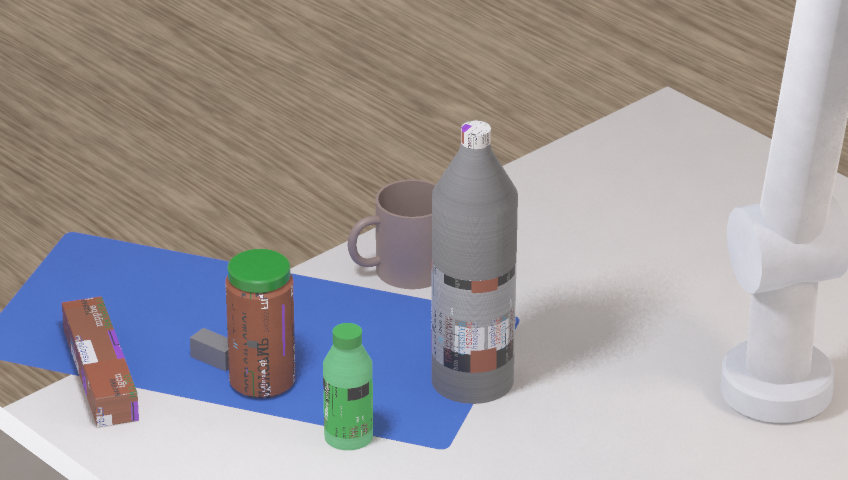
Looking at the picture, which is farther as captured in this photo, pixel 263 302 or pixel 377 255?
pixel 377 255

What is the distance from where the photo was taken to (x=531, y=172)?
11.990ft

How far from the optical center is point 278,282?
10.477 ft

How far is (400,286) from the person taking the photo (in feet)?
11.299

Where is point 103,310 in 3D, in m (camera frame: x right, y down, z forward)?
(-0.346, 0.076, 3.339)

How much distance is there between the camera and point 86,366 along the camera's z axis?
3250mm

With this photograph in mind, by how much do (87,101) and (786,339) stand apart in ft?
7.817

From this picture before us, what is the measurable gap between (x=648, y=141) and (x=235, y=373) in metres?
0.705

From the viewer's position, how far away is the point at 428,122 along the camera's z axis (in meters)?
5.297

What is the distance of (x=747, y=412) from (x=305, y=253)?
1.801 meters

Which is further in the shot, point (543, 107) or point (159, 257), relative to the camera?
point (543, 107)

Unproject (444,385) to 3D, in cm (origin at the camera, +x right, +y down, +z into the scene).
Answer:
(2.2, 15.3, 326.1)

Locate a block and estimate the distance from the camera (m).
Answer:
(210, 348), 3.304 m

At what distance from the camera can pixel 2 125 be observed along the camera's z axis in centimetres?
528.5

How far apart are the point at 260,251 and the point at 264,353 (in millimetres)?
107

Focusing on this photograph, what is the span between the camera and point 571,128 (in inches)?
207.93

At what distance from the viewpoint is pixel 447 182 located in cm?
314.7

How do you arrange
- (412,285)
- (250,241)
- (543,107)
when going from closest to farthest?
(412,285)
(250,241)
(543,107)
